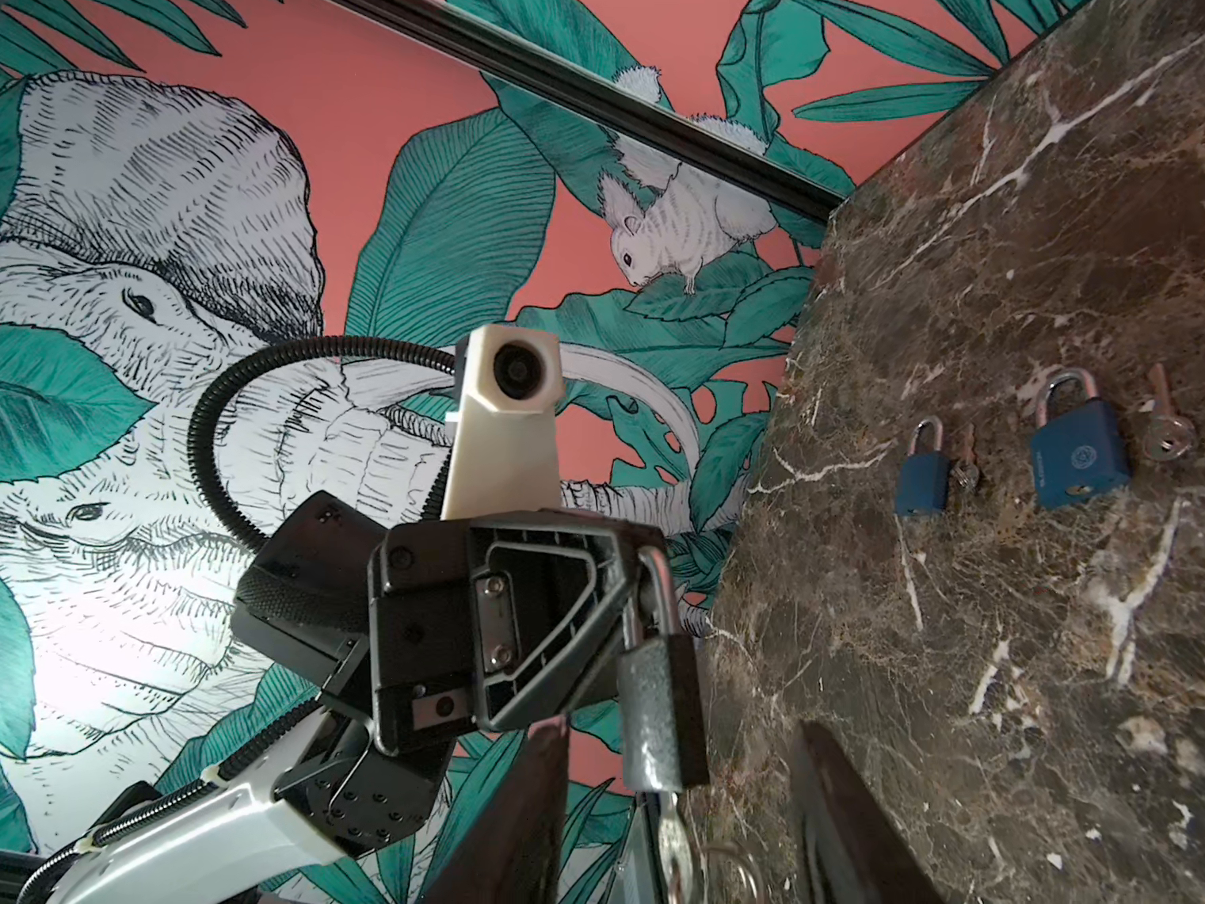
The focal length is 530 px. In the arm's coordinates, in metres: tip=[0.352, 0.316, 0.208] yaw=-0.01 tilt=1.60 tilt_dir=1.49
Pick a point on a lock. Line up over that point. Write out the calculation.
Lock: pixel (661, 711)
Spot straight below the gripper: right of the image
Error right in the image: about -0.009 m
Error up in the image: about 0.017 m
Image right, in the arm's axes = (cos(yaw), sin(yaw)) = (cos(-0.01), sin(-0.01)) = (1.000, -0.010)
Image up, in the arm's axes = (-sin(yaw), cos(yaw)) = (0.010, 1.000)
Move = error right * image right + error up * image up = -0.009 * (1.000, -0.010) + 0.017 * (0.010, 1.000) = (-0.009, 0.017) m
Goal = tip + move = (0.352, 0.316) + (-0.009, 0.017) = (0.343, 0.333) m
Length of the move = sqrt((-0.009)^2 + 0.017^2) = 0.019 m
Lined up to begin with (within 0.02 m)? 0.019 < 0.02, so yes
